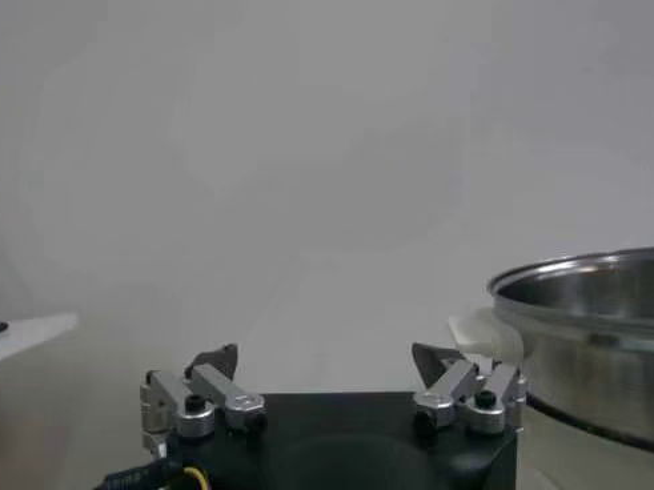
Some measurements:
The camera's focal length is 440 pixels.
- Please report the distance between the lens and the surface at [115, 123]. Measure in centimeters.
- 67.9 centimeters, roughly.
- Distance of the surface at [256, 285] from the lens, in centimeters?
- Approximately 69.4 centimeters.
- Does the surface at [626, 464] appear deeper in the image than the surface at [159, 55]? Yes or no?
- no
- Which lies at a shorter distance from the camera: the surface at [452, 240] or the surface at [492, 356]?
- The surface at [492, 356], by the look of it.
- What's the depth of the surface at [83, 167] in this frame, in centimeters?
- 68.3 centimeters or so.
